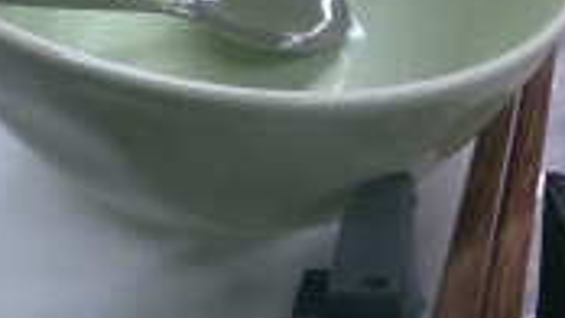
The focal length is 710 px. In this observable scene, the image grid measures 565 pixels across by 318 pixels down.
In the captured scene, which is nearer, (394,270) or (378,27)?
(394,270)

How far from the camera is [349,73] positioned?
0.176 meters

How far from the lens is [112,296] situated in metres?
0.141

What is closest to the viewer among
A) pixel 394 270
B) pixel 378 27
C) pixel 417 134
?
pixel 394 270

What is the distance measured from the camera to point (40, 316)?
0.137 meters

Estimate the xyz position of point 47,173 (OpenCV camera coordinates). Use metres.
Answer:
(-0.048, 0.003, 0.158)

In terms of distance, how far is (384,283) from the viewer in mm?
72

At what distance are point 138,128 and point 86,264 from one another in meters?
0.061

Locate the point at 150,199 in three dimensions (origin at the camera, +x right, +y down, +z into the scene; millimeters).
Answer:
(-20, 6, 114)

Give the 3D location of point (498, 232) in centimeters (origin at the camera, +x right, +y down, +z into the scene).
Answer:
(3.3, 1.1, 10.4)

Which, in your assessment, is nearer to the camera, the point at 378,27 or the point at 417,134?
the point at 417,134

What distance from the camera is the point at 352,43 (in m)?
0.179

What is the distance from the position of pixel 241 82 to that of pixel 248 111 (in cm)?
8.7

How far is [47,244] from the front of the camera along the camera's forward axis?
147 millimetres

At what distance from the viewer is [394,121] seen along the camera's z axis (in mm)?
93

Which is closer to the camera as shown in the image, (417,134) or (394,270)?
(394,270)

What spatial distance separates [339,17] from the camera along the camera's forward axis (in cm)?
17.9

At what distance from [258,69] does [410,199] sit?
92mm

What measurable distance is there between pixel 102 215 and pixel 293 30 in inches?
2.36

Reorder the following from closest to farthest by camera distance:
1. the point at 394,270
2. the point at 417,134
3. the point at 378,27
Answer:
the point at 394,270 < the point at 417,134 < the point at 378,27

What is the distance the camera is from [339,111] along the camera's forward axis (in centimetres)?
8.8

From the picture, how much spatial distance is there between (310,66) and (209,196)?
0.245 feet

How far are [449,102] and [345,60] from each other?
0.086 meters
